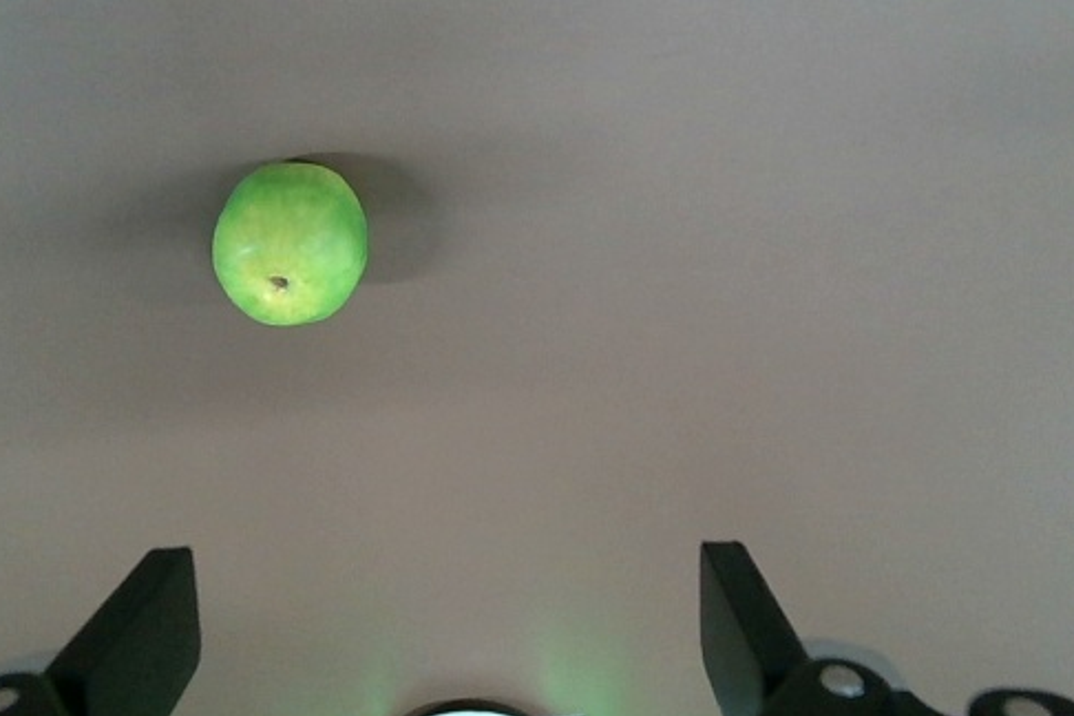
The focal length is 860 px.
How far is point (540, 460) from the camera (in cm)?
55.5
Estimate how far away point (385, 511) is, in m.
0.568
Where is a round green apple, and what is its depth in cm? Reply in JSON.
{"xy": [292, 233], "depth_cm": 40.8}
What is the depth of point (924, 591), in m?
0.626
